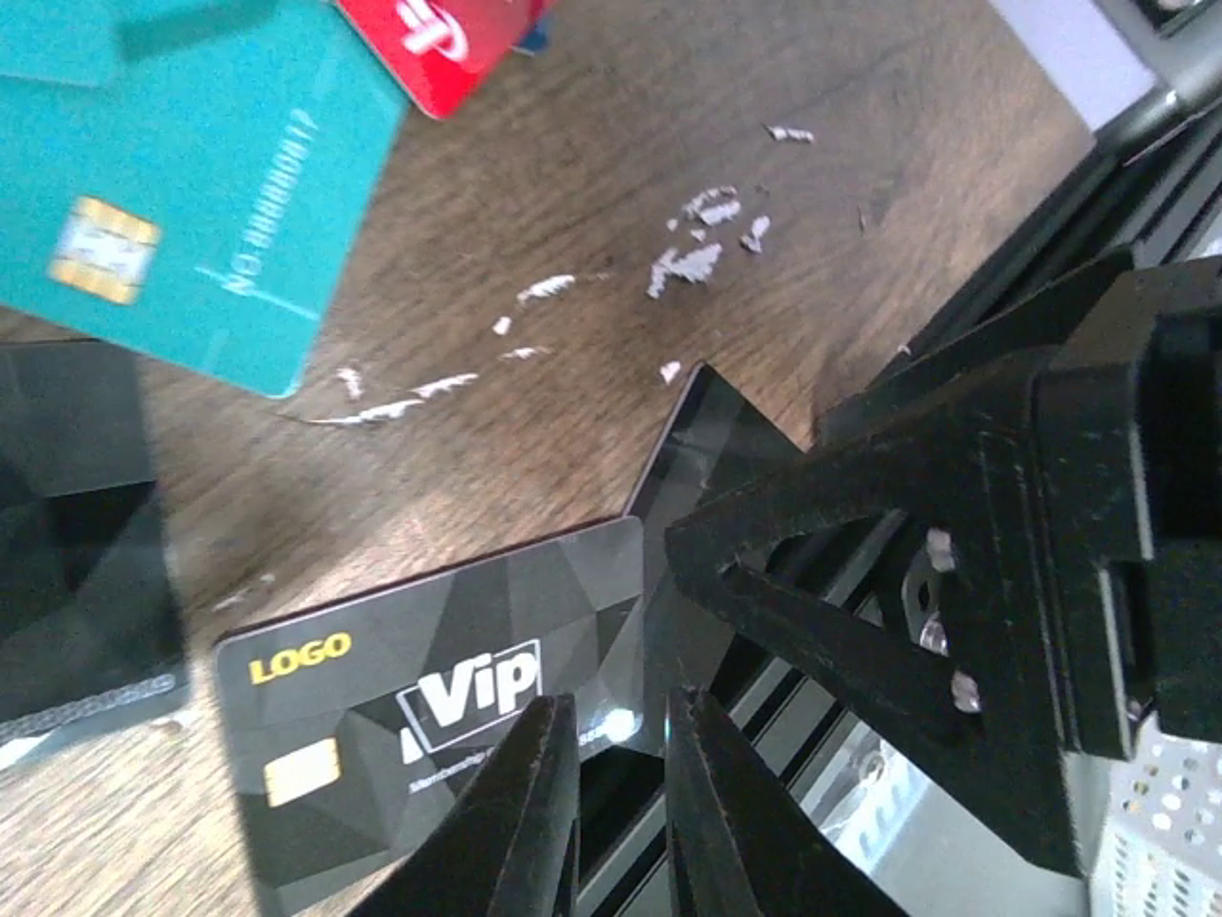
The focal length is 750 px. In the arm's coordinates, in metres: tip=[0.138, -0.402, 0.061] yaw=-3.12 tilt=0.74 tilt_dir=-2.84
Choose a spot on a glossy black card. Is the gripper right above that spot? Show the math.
Glossy black card: at (367, 705)
Going straight down, the gripper lands at: (427, 607)
Gap right in the picture ~ -0.012 m
Gap up in the picture ~ -0.015 m
Picture right, in the arm's axes = (cos(yaw), sin(yaw)) = (cos(-3.12), sin(-3.12)) = (-1.000, -0.022)
Picture up, in the arm's axes = (-sin(yaw), cos(yaw)) = (0.022, -1.000)
Move = gap right * picture right + gap up * picture up = -0.012 * (-1.000, -0.022) + (-0.015) * (0.022, -1.000) = (0.012, 0.015) m
Target = tip + move = (0.138, -0.402) + (0.012, 0.015) = (0.150, -0.387) m
Length of the move = sqrt(0.012**2 + 0.015**2) = 0.019 m
Lined up (within 0.02 m)? 0.019 < 0.02, so yes
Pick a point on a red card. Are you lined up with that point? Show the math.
Red card: at (440, 46)
Going straight down, the gripper lands at: (427, 607)
Gap right in the picture ~ 0.006 m
Gap up in the picture ~ 0.091 m
Picture right, in the arm's axes = (cos(yaw), sin(yaw)) = (cos(-3.12), sin(-3.12)) = (-1.000, -0.022)
Picture up, in the arm's axes = (-sin(yaw), cos(yaw)) = (0.022, -1.000)
Move = gap right * picture right + gap up * picture up = 0.006 * (-1.000, -0.022) + 0.091 * (0.022, -1.000) = (-0.004, -0.091) m
Target = tip + move = (0.138, -0.402) + (-0.004, -0.091) = (0.134, -0.493) m
Length of the move = sqrt((-0.004)**2 + (-0.091)**2) = 0.091 m
Lined up (within 0.02 m)? 0.091 >= 0.02, so no
